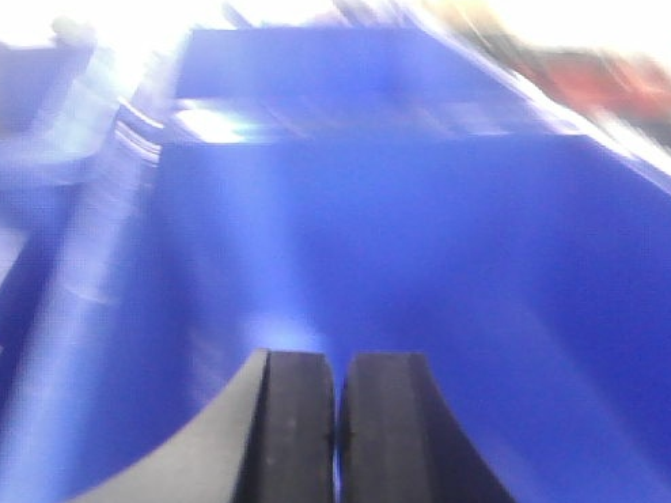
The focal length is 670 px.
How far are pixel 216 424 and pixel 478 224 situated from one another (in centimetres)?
47.5

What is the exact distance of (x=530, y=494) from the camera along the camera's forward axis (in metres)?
0.41

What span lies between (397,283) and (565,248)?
0.14 meters

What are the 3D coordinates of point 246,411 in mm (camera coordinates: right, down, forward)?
(-13, 24, 98)

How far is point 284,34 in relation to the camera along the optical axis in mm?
934

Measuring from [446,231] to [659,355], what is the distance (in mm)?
183

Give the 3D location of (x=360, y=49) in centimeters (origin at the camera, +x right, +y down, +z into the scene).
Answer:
(3.6, -28.9, 95.3)

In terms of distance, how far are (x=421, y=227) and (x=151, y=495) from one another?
48.0 centimetres

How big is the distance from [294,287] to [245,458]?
467mm

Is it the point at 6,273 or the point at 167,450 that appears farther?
the point at 6,273

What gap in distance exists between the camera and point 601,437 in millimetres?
454

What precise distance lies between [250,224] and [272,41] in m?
0.49

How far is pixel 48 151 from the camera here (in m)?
0.41

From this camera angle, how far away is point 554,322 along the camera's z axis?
56.4 cm

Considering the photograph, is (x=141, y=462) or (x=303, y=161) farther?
(x=303, y=161)

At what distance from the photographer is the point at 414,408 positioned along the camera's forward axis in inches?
3.92

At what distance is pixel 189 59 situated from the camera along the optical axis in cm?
92.6

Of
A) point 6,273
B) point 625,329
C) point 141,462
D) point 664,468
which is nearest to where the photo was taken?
point 141,462

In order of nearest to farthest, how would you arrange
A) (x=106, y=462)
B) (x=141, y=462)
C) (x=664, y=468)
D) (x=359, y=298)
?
(x=141, y=462), (x=106, y=462), (x=664, y=468), (x=359, y=298)

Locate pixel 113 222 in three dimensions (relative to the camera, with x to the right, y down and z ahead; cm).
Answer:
(-12.4, -1.6, 37.1)

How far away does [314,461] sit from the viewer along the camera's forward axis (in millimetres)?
94

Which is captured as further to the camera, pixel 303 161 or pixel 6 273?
pixel 303 161

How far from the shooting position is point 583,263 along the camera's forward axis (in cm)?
51.8
